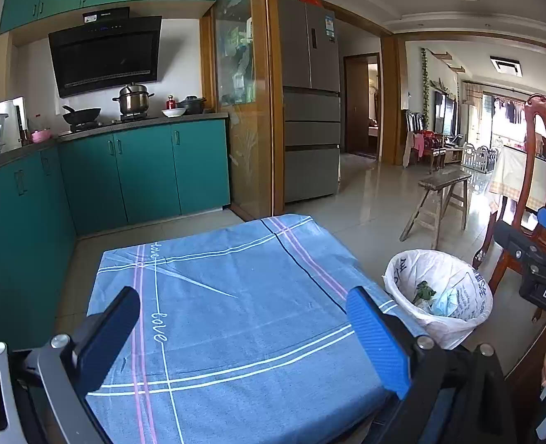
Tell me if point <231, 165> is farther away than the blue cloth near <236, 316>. Yes
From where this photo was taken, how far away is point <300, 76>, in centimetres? About 182.0 centimetres.
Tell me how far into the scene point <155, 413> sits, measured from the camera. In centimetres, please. I'd estimate 21.2 centimetres.
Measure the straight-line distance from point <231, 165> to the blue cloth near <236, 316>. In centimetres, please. Best guess: 173.2 centimetres.
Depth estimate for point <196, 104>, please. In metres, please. It's about 1.796 metres away.
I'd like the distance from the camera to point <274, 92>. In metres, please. Depth: 1.327 metres.
